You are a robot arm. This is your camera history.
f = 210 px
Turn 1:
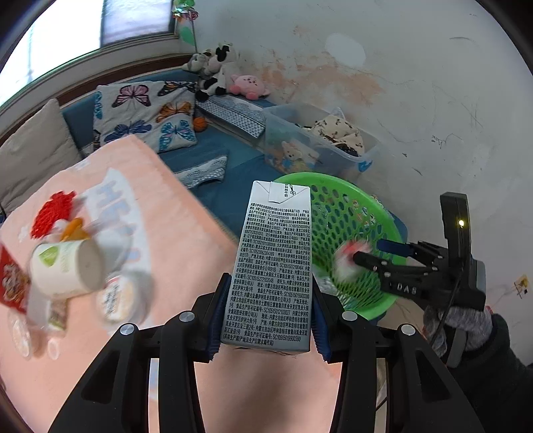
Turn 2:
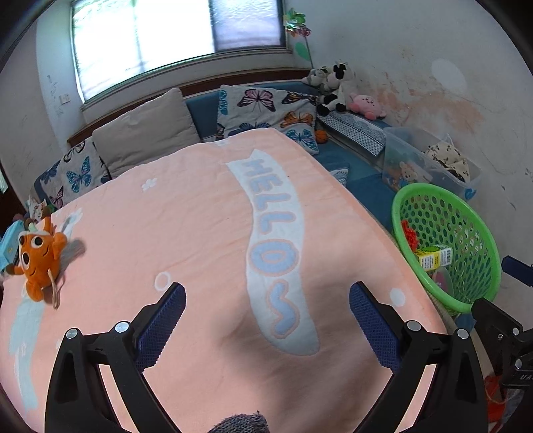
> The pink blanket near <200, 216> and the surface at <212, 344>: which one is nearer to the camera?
the surface at <212, 344>
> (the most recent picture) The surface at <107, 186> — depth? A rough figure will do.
43 cm
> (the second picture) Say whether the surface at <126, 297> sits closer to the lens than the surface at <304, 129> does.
yes
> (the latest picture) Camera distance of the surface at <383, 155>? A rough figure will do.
82 cm
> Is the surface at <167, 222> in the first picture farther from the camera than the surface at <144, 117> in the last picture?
no
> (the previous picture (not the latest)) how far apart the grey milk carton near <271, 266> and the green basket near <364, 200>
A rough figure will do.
34 cm
